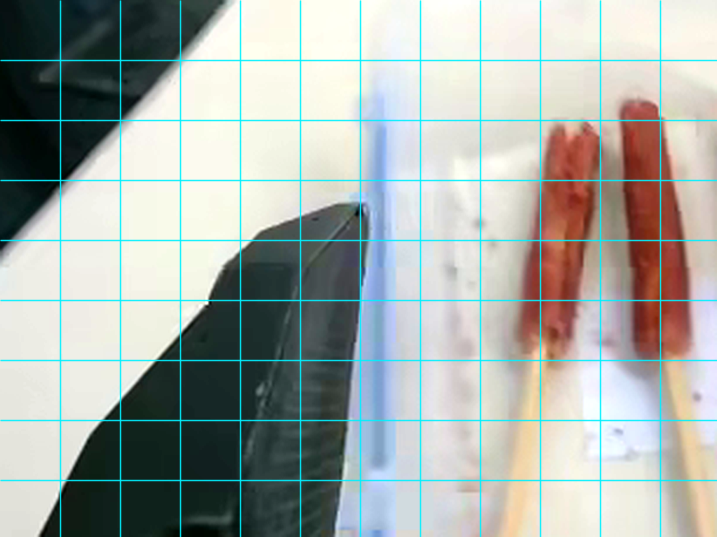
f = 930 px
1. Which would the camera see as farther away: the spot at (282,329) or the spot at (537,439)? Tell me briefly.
The spot at (537,439), by depth.
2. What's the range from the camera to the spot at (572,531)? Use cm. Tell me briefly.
Close to 21.6 cm.
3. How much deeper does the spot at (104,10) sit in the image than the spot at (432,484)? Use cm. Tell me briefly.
Estimated 61.6 cm.
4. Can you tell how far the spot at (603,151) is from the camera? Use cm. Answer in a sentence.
I'd say 28.9 cm.
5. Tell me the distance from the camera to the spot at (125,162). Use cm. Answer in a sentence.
It's 34.6 cm away.
